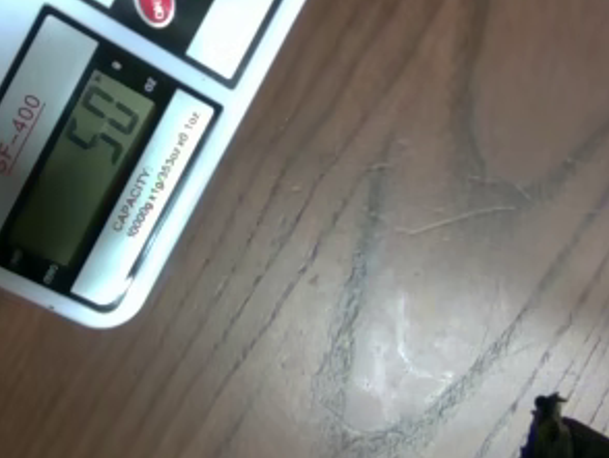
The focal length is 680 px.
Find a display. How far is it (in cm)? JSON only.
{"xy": [108, 123], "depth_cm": 18.5}
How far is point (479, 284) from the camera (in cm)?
22.3
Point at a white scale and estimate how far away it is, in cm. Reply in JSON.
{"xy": [21, 146], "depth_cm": 18.0}
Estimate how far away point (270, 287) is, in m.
0.214
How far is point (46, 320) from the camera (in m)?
0.205
